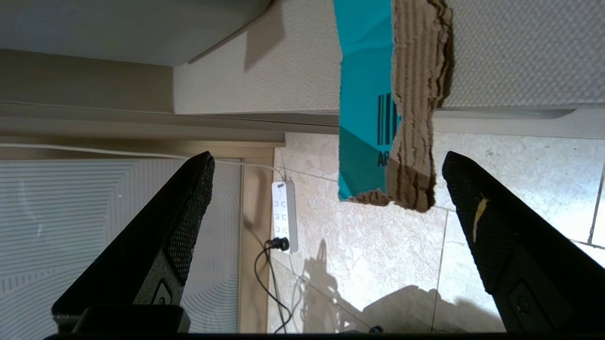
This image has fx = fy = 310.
From the camera, how far is the surface at column 226, row 93 in centimeters? -> About 27.0 centimetres.
Pick the nearer of the surface at column 95, row 25 and the surface at column 235, row 213. -> It's the surface at column 95, row 25.
What's the depth of the surface at column 303, row 231 in this frame in centimeters? -> I'd say 97.0 centimetres.
Find the real distance, not the image one, between the surface at column 478, row 47 and the surface at column 469, row 70. Use centimeters. -> I get 0.7 centimetres.
Roughly how far is the surface at column 413, row 160 from the surface at column 303, row 231 in the actual scene in centimeters? -> Looks like 88.3 centimetres.
Find the distance between the surface at column 478, row 47 and the camera. Use centimeters. -> The depth is 9.9 centimetres.
The surface at column 235, row 213 from the surface at column 226, row 93, distance in centimeters? -> It's about 84.6 centimetres.
